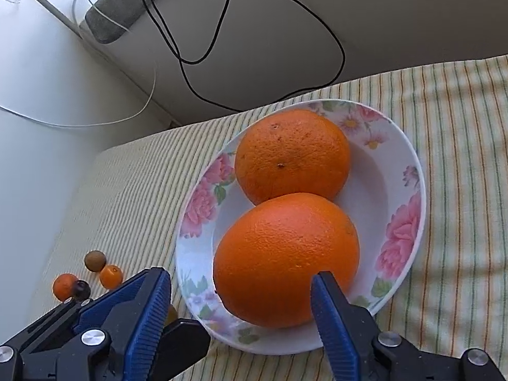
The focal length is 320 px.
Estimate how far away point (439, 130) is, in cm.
18.3
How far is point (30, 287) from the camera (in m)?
0.46
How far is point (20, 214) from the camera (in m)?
0.45
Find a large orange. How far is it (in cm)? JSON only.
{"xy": [267, 257], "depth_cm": 13.7}
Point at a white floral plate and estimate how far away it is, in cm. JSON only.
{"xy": [383, 197], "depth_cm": 17.1}
